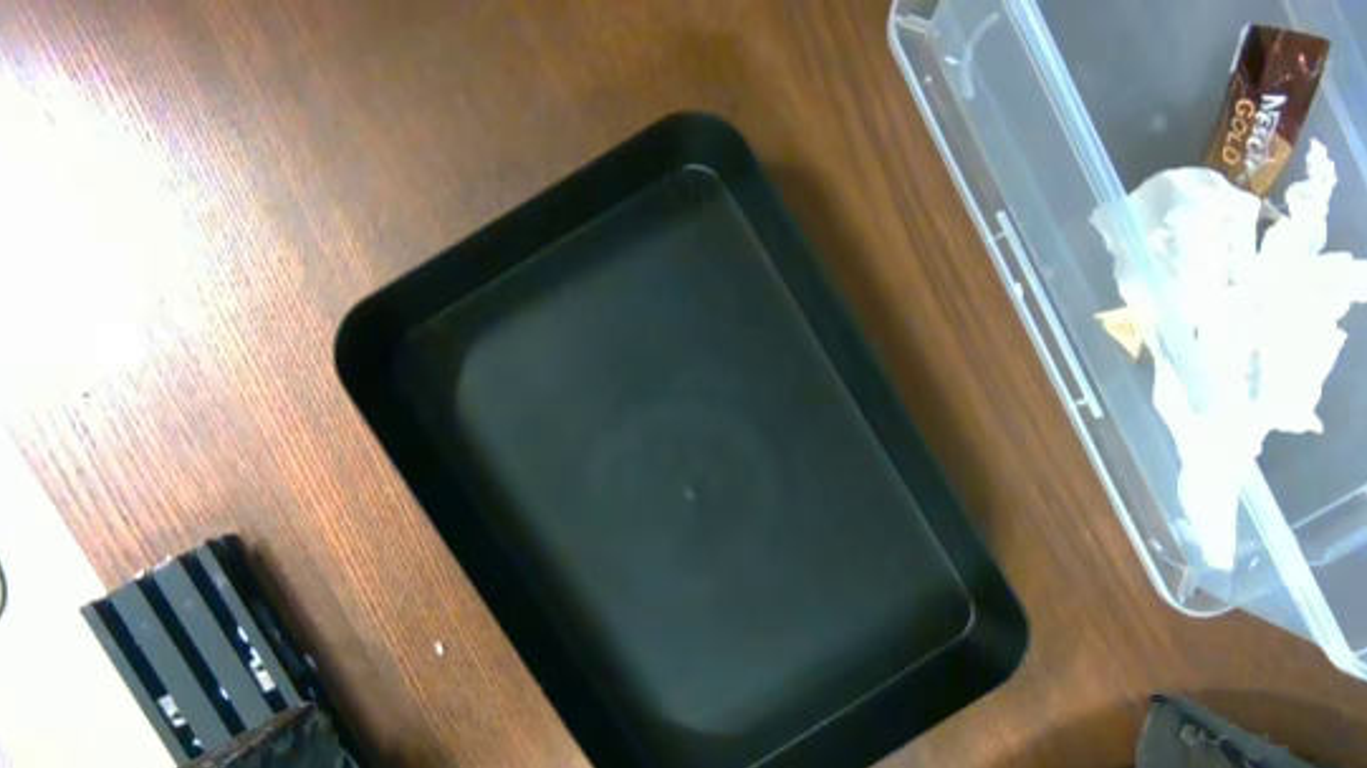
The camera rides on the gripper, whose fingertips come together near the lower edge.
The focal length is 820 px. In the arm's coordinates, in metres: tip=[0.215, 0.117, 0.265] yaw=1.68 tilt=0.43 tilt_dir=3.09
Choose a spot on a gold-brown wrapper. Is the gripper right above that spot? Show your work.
Gold-brown wrapper: at (1269, 94)
Spot straight below the gripper: (696, 511)
Error right in the picture ~ 0.249 m
Error up in the picture ~ 0.187 m
Picture right, in the arm's axes = (cos(yaw), sin(yaw)) = (cos(1.68), sin(1.68)) = (-0.109, 0.994)
Picture up, in the arm's axes = (-sin(yaw), cos(yaw)) = (-0.994, -0.109)
Move = error right * picture right + error up * picture up = 0.249 * (-0.109, 0.994) + 0.187 * (-0.994, -0.109) = (-0.213, 0.227) m
Goal = tip + move = (0.215, 0.117) + (-0.213, 0.227) = (0.002, 0.344) m
Distance to move = sqrt((-0.213)**2 + 0.227**2) = 0.311 m
Lined up (within 0.02 m)? 0.311 >= 0.02, so no
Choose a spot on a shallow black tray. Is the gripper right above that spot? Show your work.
Shallow black tray: at (691, 481)
Spot straight below the gripper: (696, 511)
Error right in the picture ~ -0.002 m
Error up in the picture ~ 0.014 m
Picture right, in the arm's axes = (cos(yaw), sin(yaw)) = (cos(1.68), sin(1.68)) = (-0.109, 0.994)
Picture up, in the arm's axes = (-sin(yaw), cos(yaw)) = (-0.994, -0.109)
Move = error right * picture right + error up * picture up = -0.002 * (-0.109, 0.994) + 0.014 * (-0.994, -0.109) = (-0.014, -0.004) m
Goal = tip + move = (0.215, 0.117) + (-0.014, -0.004) = (0.201, 0.113) m
Distance to move = sqrt((-0.014)**2 + (-0.004)**2) = 0.015 m
Lined up (within 0.02 m)? 0.015 < 0.02, so yes
